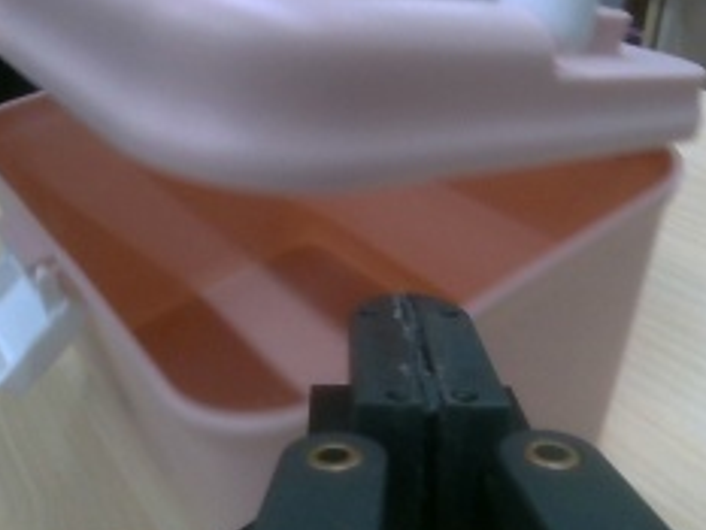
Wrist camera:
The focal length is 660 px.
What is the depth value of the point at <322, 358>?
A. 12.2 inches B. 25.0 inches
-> A.
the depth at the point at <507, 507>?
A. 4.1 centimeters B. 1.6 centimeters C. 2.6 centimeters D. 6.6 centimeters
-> D.
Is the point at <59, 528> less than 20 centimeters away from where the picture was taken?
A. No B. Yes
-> A.
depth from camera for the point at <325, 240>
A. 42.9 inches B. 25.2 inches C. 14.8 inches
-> C.
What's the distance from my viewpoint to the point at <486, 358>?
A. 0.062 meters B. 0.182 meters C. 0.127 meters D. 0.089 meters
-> D.
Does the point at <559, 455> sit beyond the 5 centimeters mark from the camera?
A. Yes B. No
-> A.
